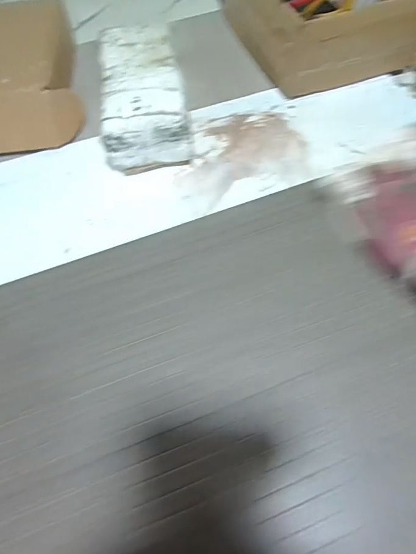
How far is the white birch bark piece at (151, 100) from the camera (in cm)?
54.8
